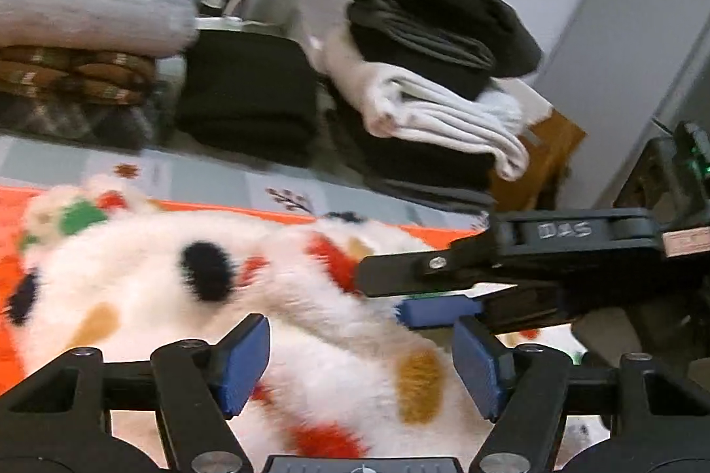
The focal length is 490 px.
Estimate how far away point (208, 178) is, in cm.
56.0
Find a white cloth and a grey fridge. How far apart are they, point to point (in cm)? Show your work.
White cloth: pixel (404, 105), depth ≈ 63.9 cm
Grey fridge: pixel (680, 29), depth ≈ 112.5 cm
Offset in the image plane ≈ 93.6 cm
Depth offset = 112.5 - 63.9 = 48.6 cm
Total distance = sqrt(offset in the image plane^2 + depth offset^2) = sqrt(93.6^2 + 48.6^2) = 105.5 cm
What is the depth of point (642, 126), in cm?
124.6
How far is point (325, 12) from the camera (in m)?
0.911
